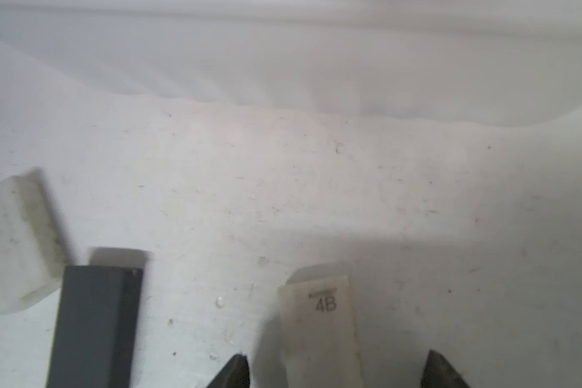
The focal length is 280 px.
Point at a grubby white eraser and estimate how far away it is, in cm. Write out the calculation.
Pixel: (317, 319)
Endpoints: (284, 363), (359, 351)
Size in the image = √((359 - 284)² + (363 - 351)²) = 76 px
True size ≈ 2.5 cm
Depth = focal length × true size / size in the image = 280 × 2.5 / 76 = 9.2 cm
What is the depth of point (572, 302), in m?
0.10
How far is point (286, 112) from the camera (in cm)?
11.6
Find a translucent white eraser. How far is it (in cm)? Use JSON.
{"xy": [19, 251], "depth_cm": 10.6}
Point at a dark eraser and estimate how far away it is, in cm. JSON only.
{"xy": [99, 298], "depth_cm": 10.1}
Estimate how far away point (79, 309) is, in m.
0.10
